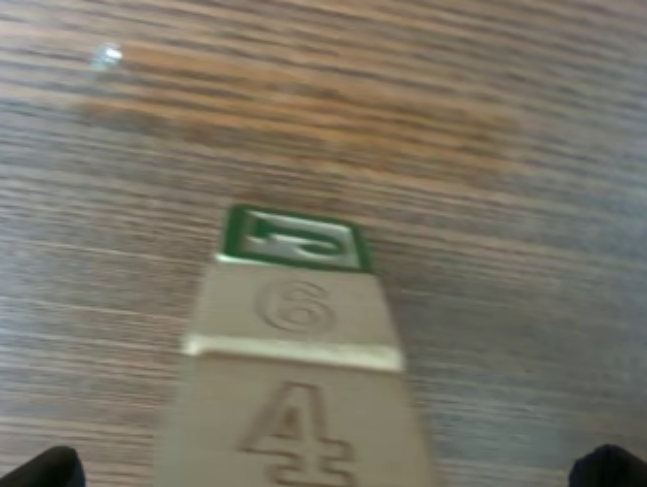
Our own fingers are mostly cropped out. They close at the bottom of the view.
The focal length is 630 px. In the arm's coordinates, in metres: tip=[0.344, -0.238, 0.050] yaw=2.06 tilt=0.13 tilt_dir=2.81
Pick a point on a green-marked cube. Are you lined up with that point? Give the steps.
Green-marked cube: at (281, 237)
Where the gripper would land: (315, 307)
Gap right in the picture ≈ -0.008 m
Gap up in the picture ≈ 0.023 m
Picture right, in the arm's axes = (cos(yaw), sin(yaw)) = (cos(2.06), sin(2.06)) = (-0.470, 0.883)
Picture up, in the arm's axes = (-sin(yaw), cos(yaw)) = (-0.883, -0.470)
Move = gap right · picture right + gap up · picture up = -0.008 · (-0.470, 0.883) + 0.023 · (-0.883, -0.470) = (-0.017, -0.018) m
New position = tip + move = (0.344, -0.238) + (-0.017, -0.018) = (0.327, -0.256) m
Distance to move = √((-0.017)² + (-0.018)²) = 0.025 m
Lined up (within 0.02 m)? 0.025 ≥ 0.02, so no
